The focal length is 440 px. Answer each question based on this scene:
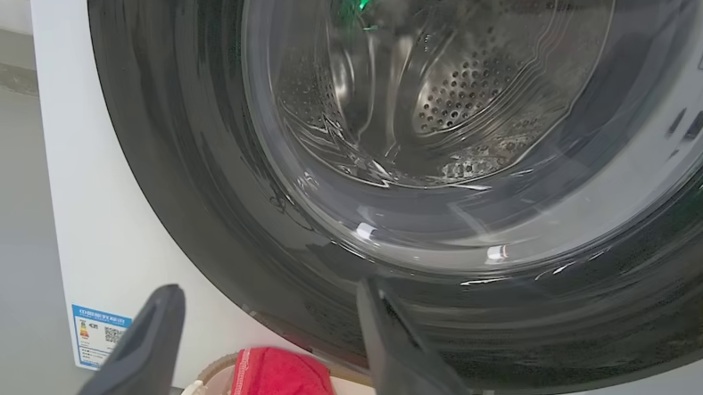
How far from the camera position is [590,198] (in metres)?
0.368

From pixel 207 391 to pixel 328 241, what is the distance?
7.31 inches

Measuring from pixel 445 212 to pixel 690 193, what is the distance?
0.163 meters

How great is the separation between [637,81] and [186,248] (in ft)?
1.140

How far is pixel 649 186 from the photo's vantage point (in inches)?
14.40

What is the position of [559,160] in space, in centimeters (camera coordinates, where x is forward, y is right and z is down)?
(37.0, 16.2, -2.8)

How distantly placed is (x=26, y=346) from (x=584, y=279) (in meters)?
0.587

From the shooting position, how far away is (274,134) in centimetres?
31.9

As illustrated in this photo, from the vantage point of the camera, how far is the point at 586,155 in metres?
0.361

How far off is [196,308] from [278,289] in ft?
0.353

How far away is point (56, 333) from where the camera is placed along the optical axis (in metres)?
0.482

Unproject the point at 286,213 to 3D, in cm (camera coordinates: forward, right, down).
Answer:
(33.1, -5.0, 1.3)

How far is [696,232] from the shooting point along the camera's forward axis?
0.334m

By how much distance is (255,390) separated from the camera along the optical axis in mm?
391

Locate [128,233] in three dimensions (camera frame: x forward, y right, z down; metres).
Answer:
(0.343, -0.189, 0.030)

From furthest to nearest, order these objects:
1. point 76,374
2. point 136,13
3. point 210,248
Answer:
point 76,374, point 210,248, point 136,13

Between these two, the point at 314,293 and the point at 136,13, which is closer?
the point at 136,13

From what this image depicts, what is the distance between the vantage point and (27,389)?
42.0 centimetres

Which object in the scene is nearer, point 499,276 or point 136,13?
point 136,13

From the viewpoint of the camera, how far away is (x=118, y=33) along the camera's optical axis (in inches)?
9.48

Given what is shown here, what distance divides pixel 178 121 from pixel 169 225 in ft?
0.273

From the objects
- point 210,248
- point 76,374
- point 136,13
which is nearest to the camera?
point 136,13
